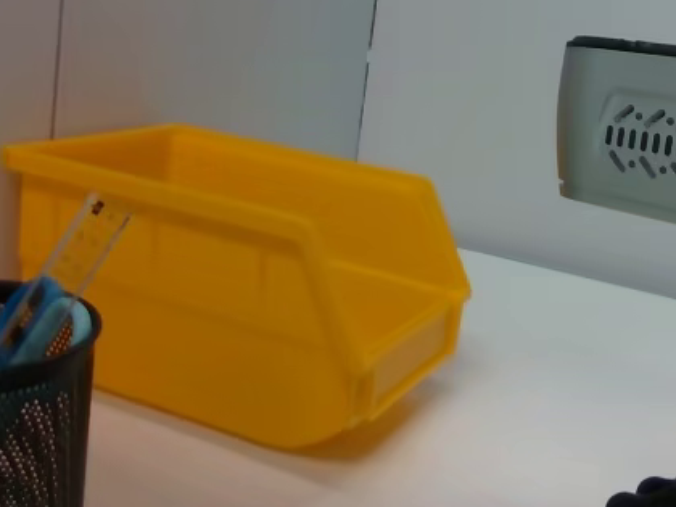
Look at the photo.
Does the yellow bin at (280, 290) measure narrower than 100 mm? no
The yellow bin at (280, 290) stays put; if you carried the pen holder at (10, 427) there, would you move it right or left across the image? right
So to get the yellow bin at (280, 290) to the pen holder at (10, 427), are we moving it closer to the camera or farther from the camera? closer
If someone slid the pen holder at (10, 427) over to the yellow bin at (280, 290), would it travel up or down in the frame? up
